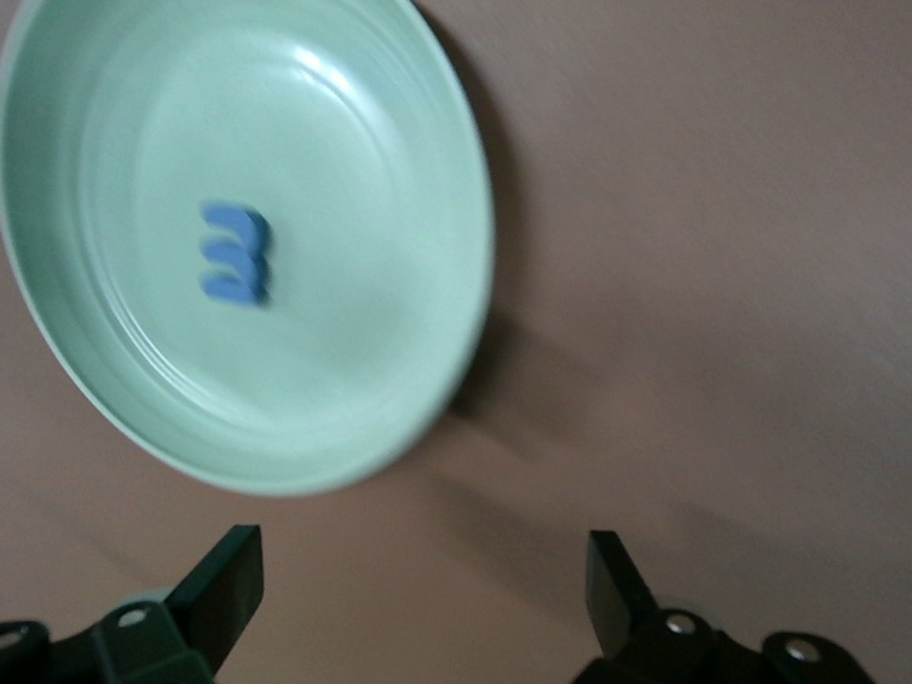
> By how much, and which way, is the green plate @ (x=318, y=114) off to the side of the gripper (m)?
0.04 left
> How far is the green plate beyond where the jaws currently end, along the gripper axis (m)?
0.04
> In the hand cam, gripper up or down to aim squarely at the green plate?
up
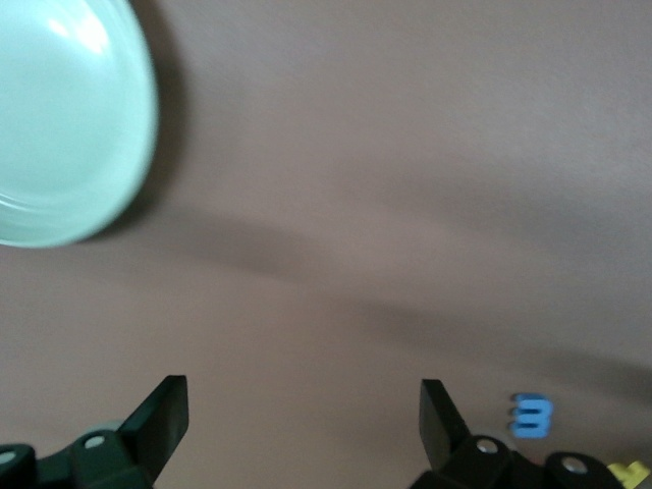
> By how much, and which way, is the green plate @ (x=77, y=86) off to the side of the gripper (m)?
0.14 left
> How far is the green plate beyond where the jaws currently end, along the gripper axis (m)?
0.09
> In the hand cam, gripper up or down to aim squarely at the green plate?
up
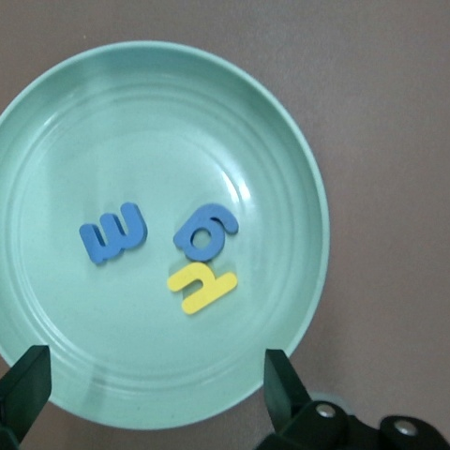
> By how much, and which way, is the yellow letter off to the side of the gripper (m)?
0.03 right
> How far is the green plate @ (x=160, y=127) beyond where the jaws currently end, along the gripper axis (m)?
0.05
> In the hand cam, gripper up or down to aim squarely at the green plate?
up
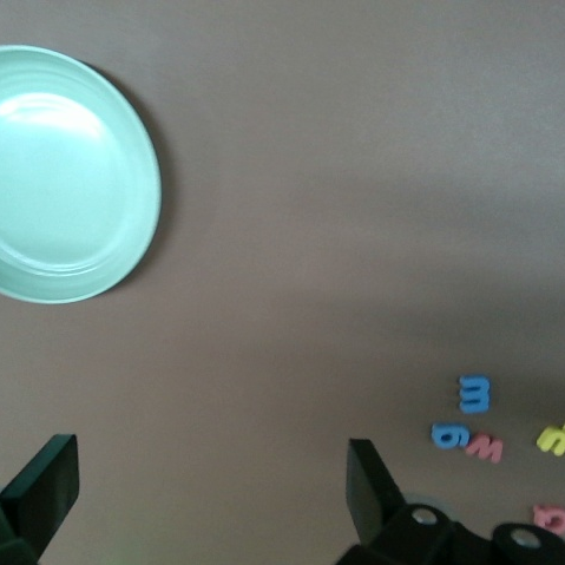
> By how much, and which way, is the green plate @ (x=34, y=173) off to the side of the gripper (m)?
0.16 left
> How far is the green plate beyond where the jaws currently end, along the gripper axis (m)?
0.22
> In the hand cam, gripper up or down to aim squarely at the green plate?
up
